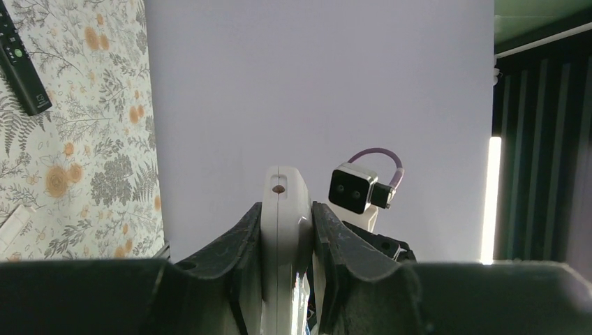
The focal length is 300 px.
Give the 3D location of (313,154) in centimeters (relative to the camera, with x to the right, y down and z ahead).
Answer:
(4.6, -4.5, 85.0)

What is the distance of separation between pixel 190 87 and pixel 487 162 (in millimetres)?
872

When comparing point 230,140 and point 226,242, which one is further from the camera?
point 230,140

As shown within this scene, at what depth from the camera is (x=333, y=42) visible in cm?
81.5

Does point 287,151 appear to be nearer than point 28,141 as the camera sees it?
No

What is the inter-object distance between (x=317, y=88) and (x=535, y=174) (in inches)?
79.73

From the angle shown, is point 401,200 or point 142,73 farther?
point 401,200

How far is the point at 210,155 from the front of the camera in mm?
832

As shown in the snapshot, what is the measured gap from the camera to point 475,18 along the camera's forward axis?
822mm

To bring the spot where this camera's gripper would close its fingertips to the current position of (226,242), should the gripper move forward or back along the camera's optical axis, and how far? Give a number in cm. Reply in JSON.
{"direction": "back", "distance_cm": 5.8}

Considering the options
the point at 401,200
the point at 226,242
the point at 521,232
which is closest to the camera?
the point at 226,242

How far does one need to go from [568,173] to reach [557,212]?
0.866ft

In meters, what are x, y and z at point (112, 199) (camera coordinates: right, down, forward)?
(-0.353, 0.054, 0.567)

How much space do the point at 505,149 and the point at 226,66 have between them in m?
2.331

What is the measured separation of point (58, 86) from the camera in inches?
17.14

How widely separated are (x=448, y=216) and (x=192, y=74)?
836 mm

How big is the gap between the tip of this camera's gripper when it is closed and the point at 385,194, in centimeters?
17.3

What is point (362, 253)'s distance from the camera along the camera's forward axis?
0.271ft

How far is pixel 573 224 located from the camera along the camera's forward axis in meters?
1.822

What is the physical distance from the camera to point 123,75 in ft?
2.062

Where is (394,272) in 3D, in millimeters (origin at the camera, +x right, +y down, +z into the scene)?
(13, 14, 40)

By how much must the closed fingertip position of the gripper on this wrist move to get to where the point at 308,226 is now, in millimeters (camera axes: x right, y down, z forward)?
(6, 3, -35)

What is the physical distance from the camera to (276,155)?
33.22 inches

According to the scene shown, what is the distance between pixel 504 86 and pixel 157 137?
2.516 meters

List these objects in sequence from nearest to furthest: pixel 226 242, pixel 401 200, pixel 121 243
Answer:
pixel 226 242, pixel 121 243, pixel 401 200

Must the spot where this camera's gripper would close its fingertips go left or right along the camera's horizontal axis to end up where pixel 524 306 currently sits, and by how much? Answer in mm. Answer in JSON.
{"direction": "right", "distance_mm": 26}

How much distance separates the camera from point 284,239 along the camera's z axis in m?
0.107
